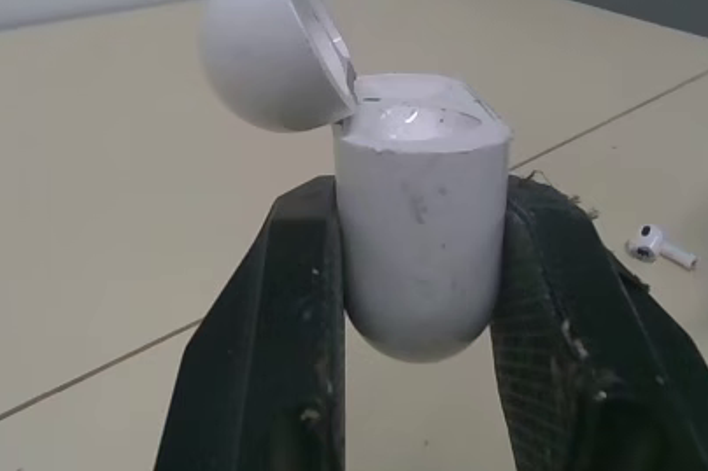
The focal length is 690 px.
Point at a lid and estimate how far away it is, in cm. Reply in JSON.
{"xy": [277, 65], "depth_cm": 7.4}
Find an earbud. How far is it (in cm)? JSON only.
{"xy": [647, 246], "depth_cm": 31.6}
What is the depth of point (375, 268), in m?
0.08
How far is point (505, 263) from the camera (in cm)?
8.0
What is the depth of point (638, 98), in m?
0.51
